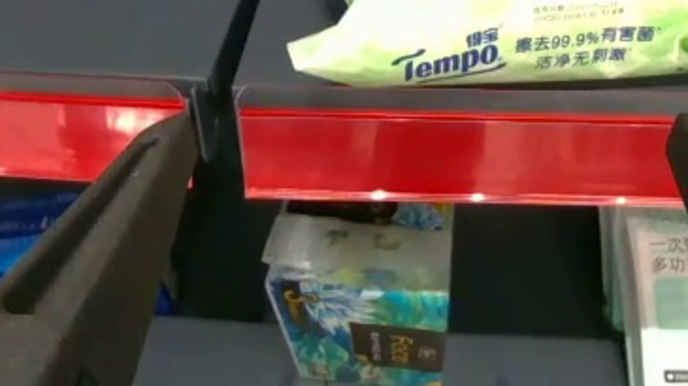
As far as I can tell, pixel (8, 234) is fifty-six centimetres from the camera.
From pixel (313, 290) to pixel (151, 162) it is thirty-six centimetres.
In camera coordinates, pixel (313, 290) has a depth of forty-six centimetres.
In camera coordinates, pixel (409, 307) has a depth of forty-six centimetres.
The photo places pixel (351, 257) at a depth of forty-six centimetres.
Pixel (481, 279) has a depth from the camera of sixty-five centimetres.
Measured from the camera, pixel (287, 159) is twenty-five centimetres away.
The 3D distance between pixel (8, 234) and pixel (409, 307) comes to thirty-six centimetres.
